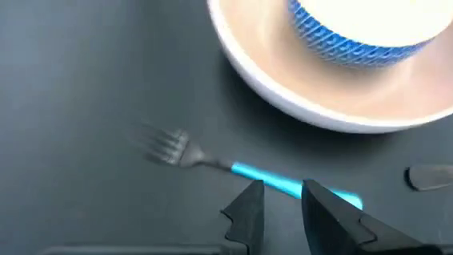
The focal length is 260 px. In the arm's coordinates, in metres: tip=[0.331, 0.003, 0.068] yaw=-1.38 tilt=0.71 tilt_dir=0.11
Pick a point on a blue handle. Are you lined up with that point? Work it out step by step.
Blue handle: pixel (289, 185)
Spot straight below the gripper: (264, 210)
Gap right in the picture ≈ 0.018 m
Gap up in the picture ≈ 0.018 m
Picture right, in the arm's axes = (cos(yaw), sin(yaw)) = (cos(-1.38), sin(-1.38)) = (0.190, -0.982)
Picture up, in the arm's axes = (-sin(yaw), cos(yaw)) = (0.982, 0.190)
Move = gap right × picture right + gap up × picture up = 0.018 × (0.190, -0.982) + 0.018 × (0.982, 0.190) = (0.021, -0.014) m
New position = tip + move = (0.331, 0.003) + (0.021, -0.014) = (0.352, -0.011) m
Distance to move = √(0.021² + (-0.014)²) = 0.025 m
Lined up (within 0.02 m)? 0.025 ≥ 0.02, so no
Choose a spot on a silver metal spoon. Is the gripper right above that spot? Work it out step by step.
Silver metal spoon: pixel (429, 176)
Spot straight below the gripper: (264, 210)
Gap right in the picture ≈ 0.130 m
Gap up in the picture ≈ 0.027 m
Picture right, in the arm's axes = (cos(yaw), sin(yaw)) = (cos(-1.38), sin(-1.38)) = (0.190, -0.982)
Picture up, in the arm's axes = (-sin(yaw), cos(yaw)) = (0.982, 0.190)
Move = gap right × picture right + gap up × picture up = 0.130 × (0.190, -0.982) + 0.027 × (0.982, 0.190) = (0.051, -0.123) m
New position = tip + move = (0.331, 0.003) + (0.051, -0.123) = (0.382, -0.120) m
Distance to move = √(0.051² + (-0.123)²) = 0.133 m
Lined up (within 0.02 m)? 0.133 ≥ 0.02, so no
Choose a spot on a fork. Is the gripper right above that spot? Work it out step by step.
Fork: pixel (170, 147)
Spot straight below the gripper: (264, 210)
Gap right in the picture ≈ -0.070 m
Gap up in the picture ≈ 0.045 m
Picture right, in the arm's axes = (cos(yaw), sin(yaw)) = (cos(-1.38), sin(-1.38)) = (0.190, -0.982)
Picture up, in the arm's axes = (-sin(yaw), cos(yaw)) = (0.982, 0.190)
Move = gap right × picture right + gap up × picture up = -0.070 × (0.190, -0.982) + 0.045 × (0.982, 0.190) = (0.031, 0.077) m
New position = tip + move = (0.331, 0.003) + (0.031, 0.077) = (0.362, 0.080) m
Distance to move = √(0.031² + 0.077²) = 0.083 m
Lined up (within 0.02 m)? 0.083 ≥ 0.02, so no
